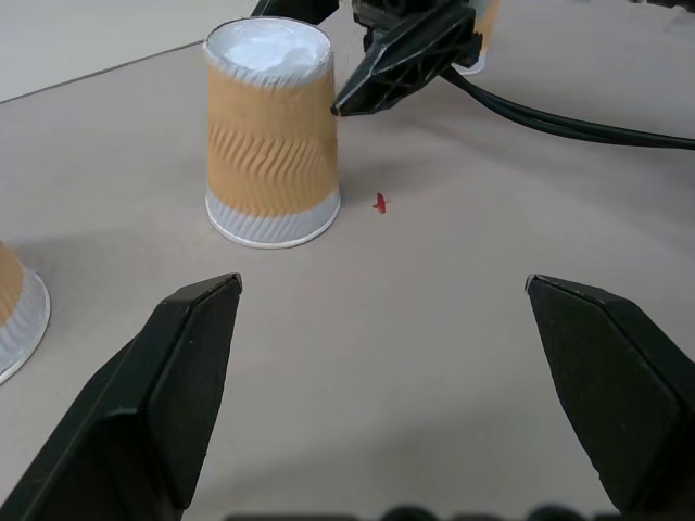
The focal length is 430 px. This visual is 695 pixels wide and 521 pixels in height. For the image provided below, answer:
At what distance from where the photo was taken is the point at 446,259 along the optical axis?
0.22 metres

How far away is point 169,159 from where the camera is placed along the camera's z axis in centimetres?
25.3

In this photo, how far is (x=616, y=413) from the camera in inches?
2.79

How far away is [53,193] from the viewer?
0.22 metres

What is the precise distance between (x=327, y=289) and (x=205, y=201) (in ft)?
0.29

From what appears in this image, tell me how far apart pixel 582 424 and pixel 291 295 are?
0.14 m

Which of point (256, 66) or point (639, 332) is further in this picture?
point (256, 66)

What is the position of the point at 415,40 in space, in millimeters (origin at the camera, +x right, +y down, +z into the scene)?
(29, -97, 186)

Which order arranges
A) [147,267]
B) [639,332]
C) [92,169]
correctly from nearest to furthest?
[639,332], [147,267], [92,169]

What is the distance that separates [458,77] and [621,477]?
10.76 inches

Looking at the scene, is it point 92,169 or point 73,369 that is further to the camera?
point 92,169

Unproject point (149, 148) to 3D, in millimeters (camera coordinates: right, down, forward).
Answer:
(-121, -69, 257)

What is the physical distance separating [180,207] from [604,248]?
236 mm

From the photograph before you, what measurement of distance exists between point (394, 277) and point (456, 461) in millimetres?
88

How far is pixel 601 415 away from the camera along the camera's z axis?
7.5 cm

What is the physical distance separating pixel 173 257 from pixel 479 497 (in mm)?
166

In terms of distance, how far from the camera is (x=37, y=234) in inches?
8.11

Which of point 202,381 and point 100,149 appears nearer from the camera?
point 202,381

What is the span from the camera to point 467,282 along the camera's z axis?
8.43 inches

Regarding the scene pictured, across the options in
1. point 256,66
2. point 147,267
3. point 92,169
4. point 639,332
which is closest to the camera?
point 639,332

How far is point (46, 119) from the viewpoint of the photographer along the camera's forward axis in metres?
0.26

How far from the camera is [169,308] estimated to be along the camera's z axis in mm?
76

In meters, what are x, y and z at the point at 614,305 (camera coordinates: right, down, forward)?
(0.047, 0.008, 0.076)
